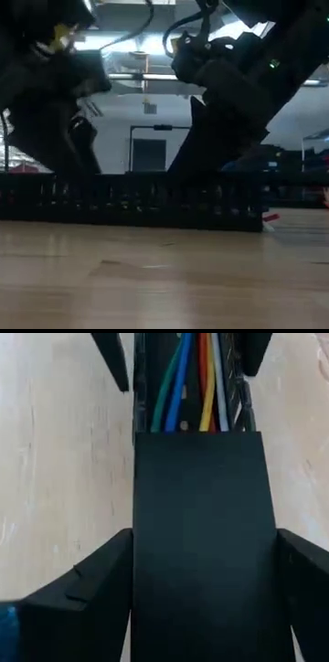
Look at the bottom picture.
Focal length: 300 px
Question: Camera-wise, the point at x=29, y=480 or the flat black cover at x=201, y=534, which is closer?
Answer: The flat black cover at x=201, y=534 is closest.

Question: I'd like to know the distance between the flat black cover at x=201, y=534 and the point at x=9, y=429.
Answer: About 149 millimeters.

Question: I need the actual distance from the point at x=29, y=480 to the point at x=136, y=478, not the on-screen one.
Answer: Straight line: 97 millimeters.

